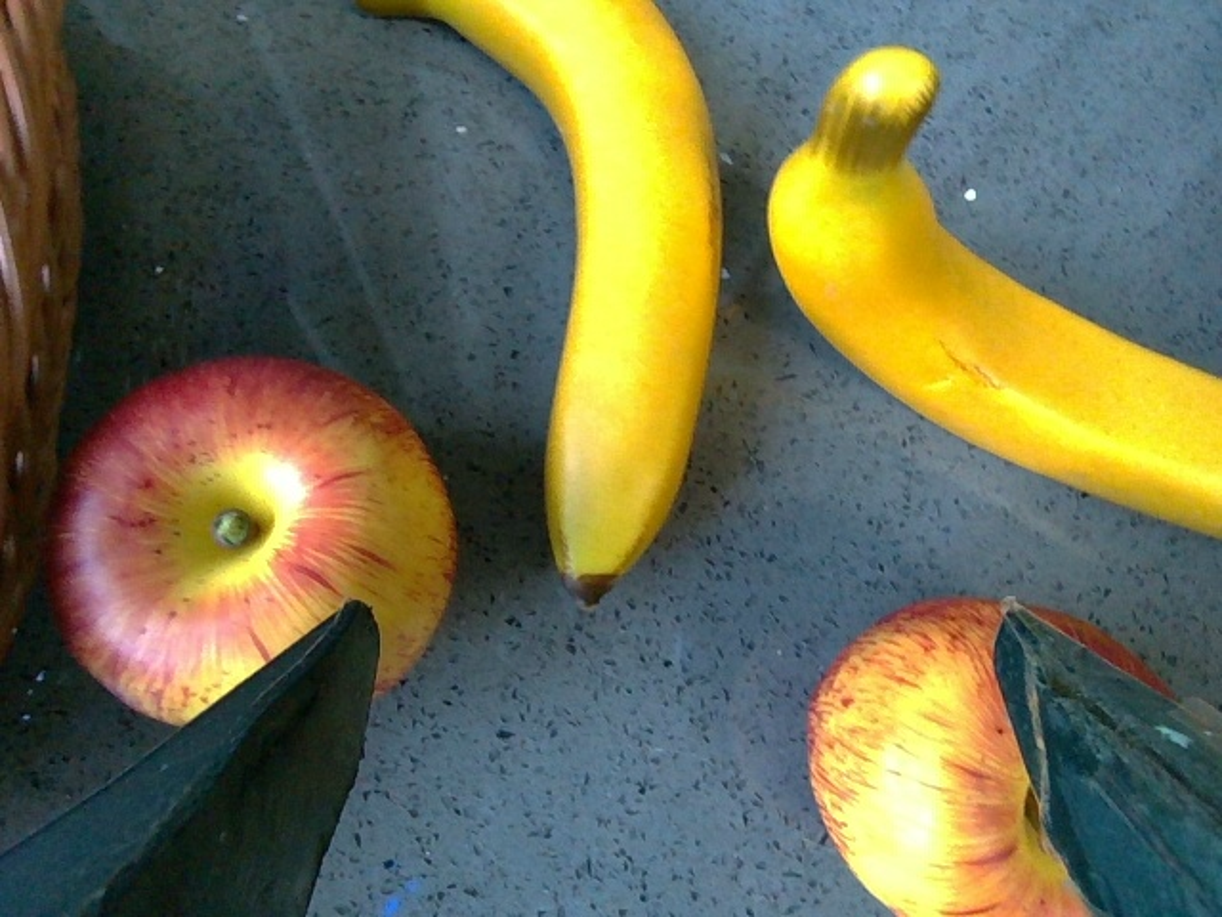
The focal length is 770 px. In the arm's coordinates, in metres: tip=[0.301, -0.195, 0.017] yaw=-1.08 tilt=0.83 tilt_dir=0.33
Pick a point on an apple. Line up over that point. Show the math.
Apple: pixel (252, 491)
Going straight down, the gripper lands at: (571, 661)
Gap right in the image ≈ -0.066 m
Gap up in the image ≈ 0.024 m
Image right, in the arm's axes = (cos(yaw), sin(yaw)) = (cos(-1.08), sin(-1.08)) = (0.471, -0.882)
Image up, in the arm's axes = (-sin(yaw), cos(yaw)) = (0.882, 0.471)
Move = gap right × image right + gap up × image up = -0.066 × (0.471, -0.882) + 0.024 × (0.882, 0.471) = (-0.010, 0.070) m
Goal = tip + move = (0.301, -0.195) + (-0.010, 0.070) = (0.291, -0.125) m
Distance to move = √((-0.010)² + 0.070²) = 0.071 m
Lined up before moving (within 0.02 m)? 0.071 ≥ 0.02, so no
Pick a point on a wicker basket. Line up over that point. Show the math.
Wicker basket: pixel (41, 170)
Going straight down, the gripper lands at: (571, 661)
Gap right in the image ≈ -0.107 m
Gap up in the image ≈ 0.078 m
Image right, in the arm's axes = (cos(yaw), sin(yaw)) = (cos(-1.08), sin(-1.08)) = (0.471, -0.882)
Image up, in the arm's axes = (-sin(yaw), cos(yaw)) = (0.882, 0.471)
Move = gap right × image right + gap up × image up = -0.107 × (0.471, -0.882) + 0.078 × (0.882, 0.471) = (0.018, 0.131) m
Goal = tip + move = (0.301, -0.195) + (0.018, 0.131) = (0.319, -0.064) m
Distance to move = √(0.018² + 0.131²) = 0.132 m
Lined up before moving (within 0.02 m)? 0.132 ≥ 0.02, so no
